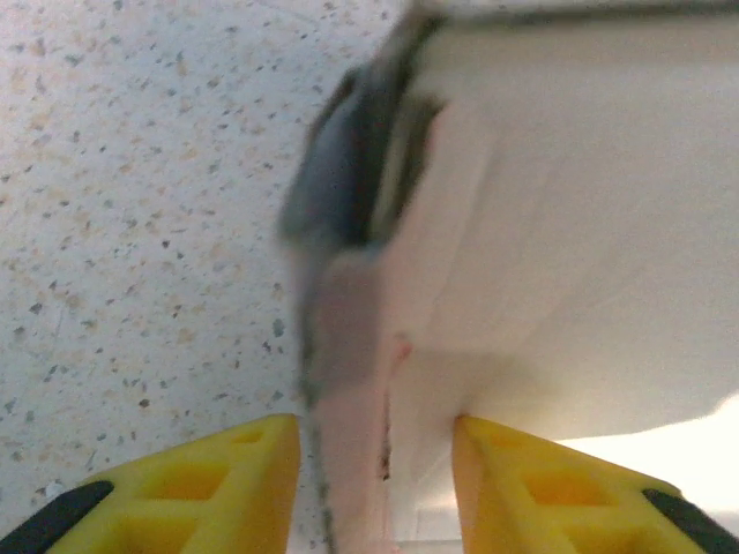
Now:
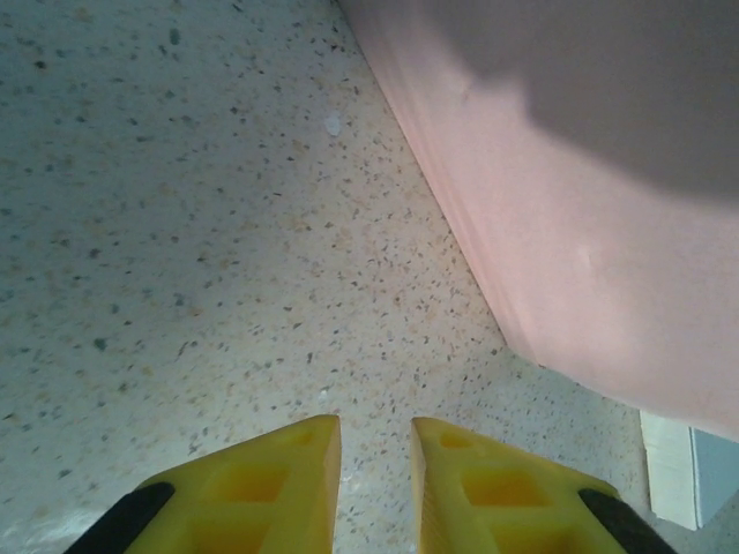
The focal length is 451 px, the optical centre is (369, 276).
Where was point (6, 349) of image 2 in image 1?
out of view
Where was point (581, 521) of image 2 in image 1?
on the gripper
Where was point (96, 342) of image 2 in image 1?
out of view
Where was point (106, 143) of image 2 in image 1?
hidden
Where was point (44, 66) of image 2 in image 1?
[148, 404]
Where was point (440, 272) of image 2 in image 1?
hidden
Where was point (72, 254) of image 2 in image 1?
out of view
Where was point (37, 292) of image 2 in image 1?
out of view
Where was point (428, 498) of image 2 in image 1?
on the gripper
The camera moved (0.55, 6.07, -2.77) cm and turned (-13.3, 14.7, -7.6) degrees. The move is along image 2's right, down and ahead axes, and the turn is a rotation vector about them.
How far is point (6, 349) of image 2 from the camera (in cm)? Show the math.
Same point in image 1: out of view, so can't triangulate
Depth: about 12.9 cm
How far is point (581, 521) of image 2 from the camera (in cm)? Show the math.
Same point in image 1: it moves with the camera, so can't triangulate
Depth: about 5.6 cm
